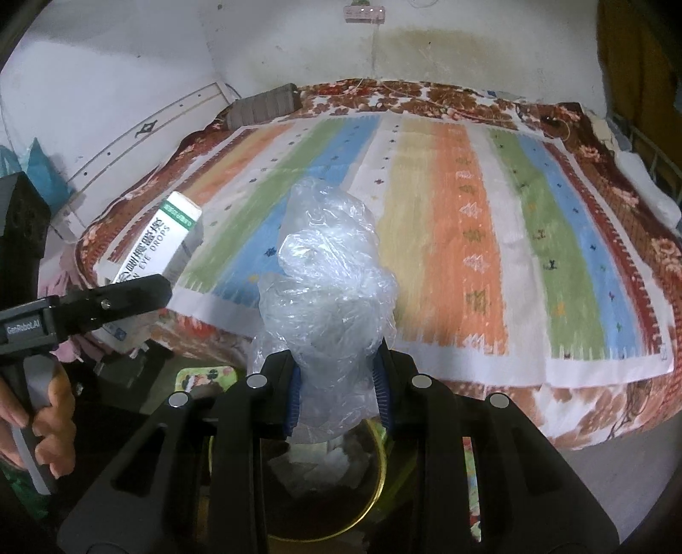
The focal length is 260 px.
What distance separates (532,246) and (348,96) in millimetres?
1031

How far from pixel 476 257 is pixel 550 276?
13.5cm

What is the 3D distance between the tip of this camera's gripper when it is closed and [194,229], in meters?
0.105

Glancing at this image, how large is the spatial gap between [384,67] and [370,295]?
1306mm

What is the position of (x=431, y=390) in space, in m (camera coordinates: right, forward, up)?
(0.029, 0.070, -0.037)

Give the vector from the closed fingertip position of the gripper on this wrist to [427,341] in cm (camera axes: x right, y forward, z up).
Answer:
(10.6, 16.6, -4.9)

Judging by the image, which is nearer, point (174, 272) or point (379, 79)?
point (174, 272)

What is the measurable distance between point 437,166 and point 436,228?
230 mm

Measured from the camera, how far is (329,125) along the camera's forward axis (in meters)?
0.840

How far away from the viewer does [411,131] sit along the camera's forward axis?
71.1 cm

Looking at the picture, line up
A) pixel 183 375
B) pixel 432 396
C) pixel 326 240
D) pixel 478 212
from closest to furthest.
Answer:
pixel 432 396
pixel 326 240
pixel 478 212
pixel 183 375

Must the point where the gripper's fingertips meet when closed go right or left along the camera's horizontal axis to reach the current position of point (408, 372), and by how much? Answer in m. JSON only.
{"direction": "right", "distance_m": 0.023}

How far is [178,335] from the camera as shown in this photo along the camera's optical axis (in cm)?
48.2

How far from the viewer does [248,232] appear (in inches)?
19.37

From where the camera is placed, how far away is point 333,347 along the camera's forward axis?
0.095 m

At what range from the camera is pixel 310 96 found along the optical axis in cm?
108.6

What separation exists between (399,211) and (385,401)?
16.89 inches

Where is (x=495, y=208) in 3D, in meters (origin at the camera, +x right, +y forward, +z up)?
(0.307, 0.437, 0.120)

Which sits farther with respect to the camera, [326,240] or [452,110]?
[452,110]

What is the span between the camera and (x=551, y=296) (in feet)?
0.955

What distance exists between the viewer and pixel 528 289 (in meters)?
0.311

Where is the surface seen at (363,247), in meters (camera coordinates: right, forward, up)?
(0.011, 0.115, 0.010)

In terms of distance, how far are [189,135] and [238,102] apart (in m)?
0.318

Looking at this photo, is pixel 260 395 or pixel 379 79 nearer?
pixel 260 395

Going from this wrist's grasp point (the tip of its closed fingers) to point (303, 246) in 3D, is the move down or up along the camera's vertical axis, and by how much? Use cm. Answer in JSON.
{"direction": "up", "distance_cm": 4.7}

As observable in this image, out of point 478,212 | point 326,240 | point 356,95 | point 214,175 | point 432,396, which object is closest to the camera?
point 432,396

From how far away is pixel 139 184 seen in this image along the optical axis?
827 mm
